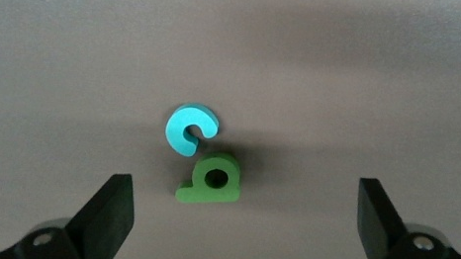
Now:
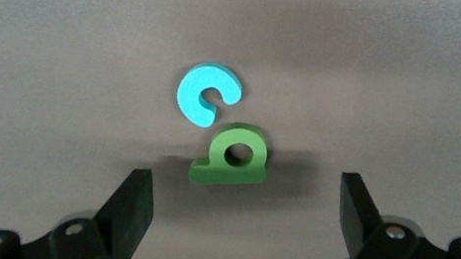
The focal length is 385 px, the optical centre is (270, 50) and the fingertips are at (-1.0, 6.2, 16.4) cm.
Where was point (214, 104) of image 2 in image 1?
[196, 136]
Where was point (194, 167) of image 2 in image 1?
[180, 188]
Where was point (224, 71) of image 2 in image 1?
[204, 112]
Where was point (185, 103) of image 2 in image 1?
[172, 136]
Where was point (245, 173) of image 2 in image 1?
[222, 193]
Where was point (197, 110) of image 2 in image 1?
[181, 142]
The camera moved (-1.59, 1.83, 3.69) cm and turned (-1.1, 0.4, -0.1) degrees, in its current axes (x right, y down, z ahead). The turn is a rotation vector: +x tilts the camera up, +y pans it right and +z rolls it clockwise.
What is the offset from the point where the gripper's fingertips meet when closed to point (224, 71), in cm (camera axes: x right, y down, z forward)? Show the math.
Match in image 1: (204, 112)
Lens distortion: small
Without the rotation = (204, 112) rotated by (1.1, -0.4, 0.1) degrees = (201, 104)
Parallax in y = 104 − 71 = 33 px
Pixels from centre = 104 − 50 = 54 px
Depth = (focal length × move down − pixels from centre × move ahead) ÷ parallax = (385 × 1.83 − 54 × 3.69) ÷ 33 = (704.55 − 199.26) ÷ 33 = 505.29 ÷ 33 = 15.3 cm
Right of the camera = (x − centre x) × depth ÷ focal length = (224 − 270) × 15.3 ÷ 385 = -1.8 cm
Down from the camera = (y − centre y) × depth ÷ focal length = (71 − 50) × 15.3 ÷ 385 = 0.8 cm
From the fingertips = (right, down, depth) − fingertips = (-1.8, 0.8, 15.3) − (-1.0, 6.2, 16.4) = (-0.8, -5.4, -1.1) cm
Would the fingertips close on that exact spot? no
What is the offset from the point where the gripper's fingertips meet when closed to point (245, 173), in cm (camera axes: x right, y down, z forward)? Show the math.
Match in image 1: (222, 193)
Lens distortion: small
Without the rotation = (222, 193) rotated by (1.1, -0.4, 0.1) degrees = (219, 185)
Parallax in x = 219 − 245 = -26 px
Pixels from centre = 219 − 270 = -51 px
Depth = (focal length × move right − pixels from centre × move ahead) ÷ parallax = (385 × (-1.59) − (-51) × 3.69) ÷ (-26) = (-612.15 − (-188.19)) ÷ (-26) = -423.96 ÷ (-26) = 16.3 cm
Right of the camera = (x − centre x) × depth ÷ focal length = (245 − 270) × 16.3 ÷ 385 = -1.1 cm
Down from the camera = (y − centre y) × depth ÷ focal length = (173 − 50) × 16.3 ÷ 385 = 5.2 cm
From the fingertips = (right, down, depth) − fingertips = (-1.1, 5.2, 16.3) − (-1.0, 6.2, 16.4) = (-0.1, -1.0, -0.1) cm
Would the fingertips close on that exact spot? maybe
